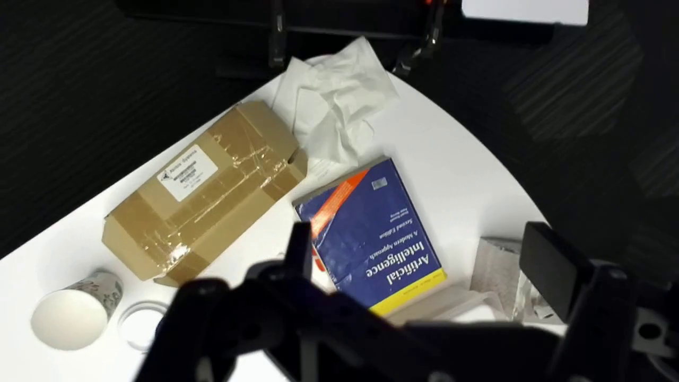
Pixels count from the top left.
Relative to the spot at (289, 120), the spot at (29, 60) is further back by 22.2 in.
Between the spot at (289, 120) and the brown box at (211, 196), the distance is 6.9 in.
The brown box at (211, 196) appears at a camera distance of 22.5 in.
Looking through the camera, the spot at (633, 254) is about 71.7 in away.
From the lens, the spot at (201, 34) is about 50.4 in away.
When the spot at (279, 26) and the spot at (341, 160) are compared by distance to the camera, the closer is the spot at (279, 26).
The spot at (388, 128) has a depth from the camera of 26.7 in.
